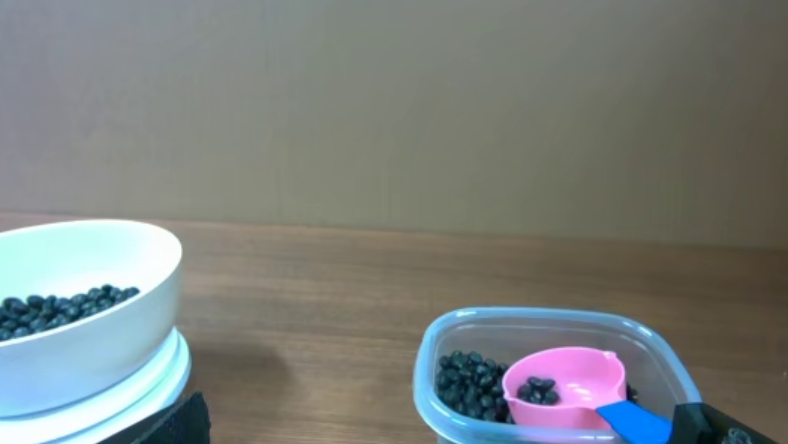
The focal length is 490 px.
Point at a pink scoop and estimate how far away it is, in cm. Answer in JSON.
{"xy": [586, 369], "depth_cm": 32.0}
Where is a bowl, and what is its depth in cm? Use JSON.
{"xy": [42, 369], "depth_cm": 25.6}
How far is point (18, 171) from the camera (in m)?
0.622
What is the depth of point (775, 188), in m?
0.602
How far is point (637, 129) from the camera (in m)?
0.577
